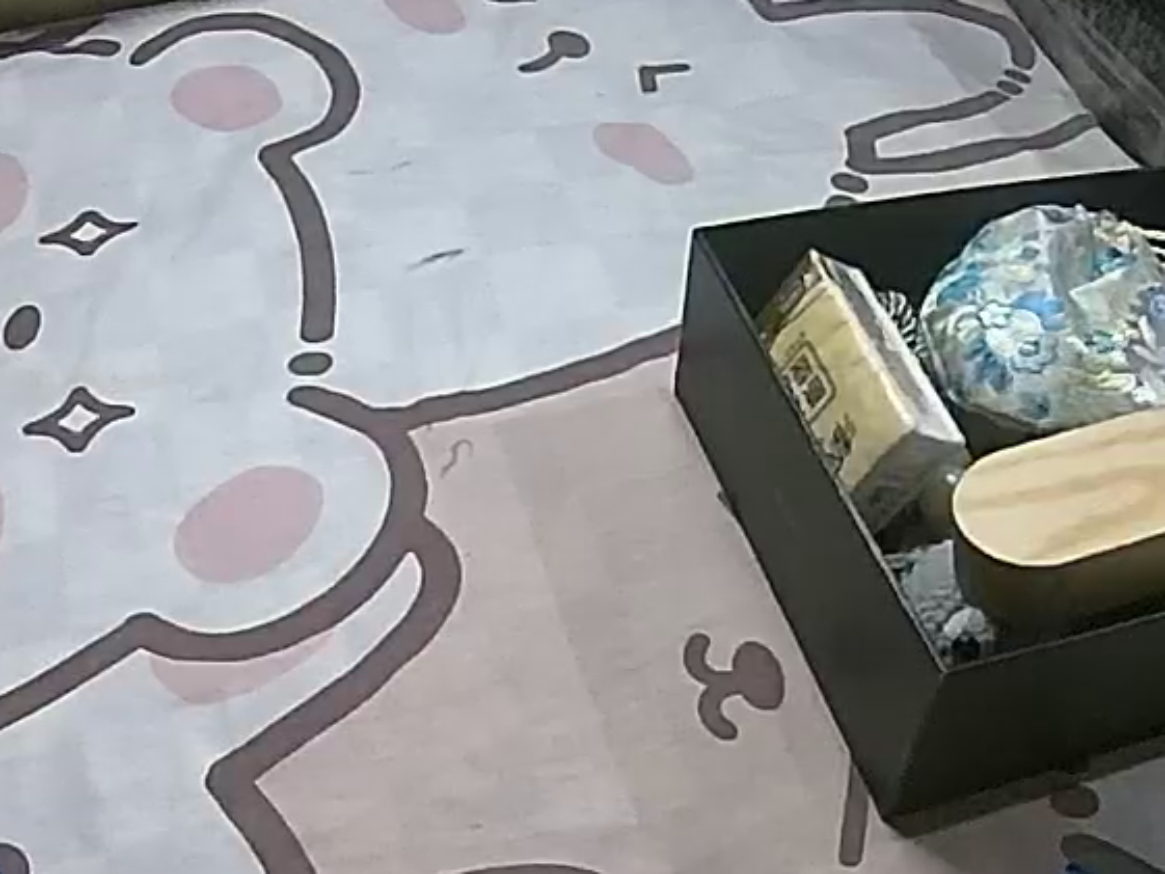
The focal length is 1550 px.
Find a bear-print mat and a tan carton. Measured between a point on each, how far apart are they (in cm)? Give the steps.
Bear-print mat: pixel (121, 490), depth ≈ 49.4 cm
Tan carton: pixel (862, 383), depth ≈ 43.3 cm
Offset in the image plane ≈ 22.9 cm
Depth offset = 49.4 - 43.3 = 6.1 cm
Distance = sqrt(offset in the image plane^2 + depth offset^2) = sqrt(22.9^2 + 6.1^2) = 23.7 cm
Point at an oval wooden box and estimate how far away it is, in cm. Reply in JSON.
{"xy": [1107, 507], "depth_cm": 38.2}
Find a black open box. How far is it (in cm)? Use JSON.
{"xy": [1128, 677], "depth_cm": 39.9}
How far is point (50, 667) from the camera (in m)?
0.448
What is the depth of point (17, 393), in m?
0.522
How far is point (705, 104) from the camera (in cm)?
63.8
